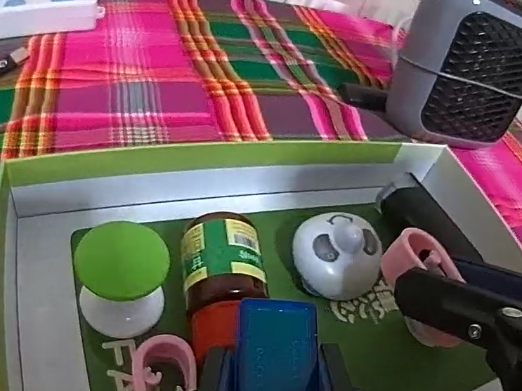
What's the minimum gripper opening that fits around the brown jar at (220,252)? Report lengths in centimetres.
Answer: 2.9 centimetres.
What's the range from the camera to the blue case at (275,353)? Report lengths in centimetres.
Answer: 10.9 centimetres.
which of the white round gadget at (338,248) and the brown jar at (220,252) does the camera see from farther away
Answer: The white round gadget.
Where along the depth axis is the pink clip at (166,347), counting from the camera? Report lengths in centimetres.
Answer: 14.1 centimetres.
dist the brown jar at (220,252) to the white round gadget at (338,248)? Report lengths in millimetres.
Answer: 57 millimetres.
